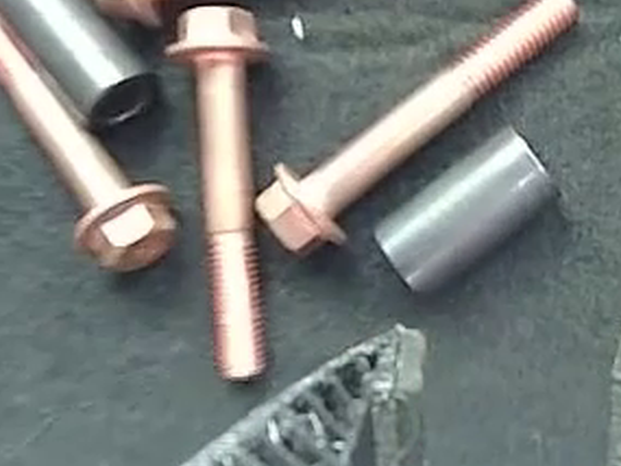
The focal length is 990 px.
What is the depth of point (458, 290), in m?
0.210
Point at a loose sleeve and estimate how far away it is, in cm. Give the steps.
Position in the image: (465, 210)
Edges: (394, 269), (536, 158)
Apparent size = sqrt((536 - 394)^2 + (269 - 158)^2) = 180 px
Physical size ≈ 3.6 cm
Distance from the camera = focal length * physical size / apparent size = 990 * 3.6 / 180 = 19.8 cm
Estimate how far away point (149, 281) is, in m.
0.222
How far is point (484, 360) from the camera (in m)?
0.207
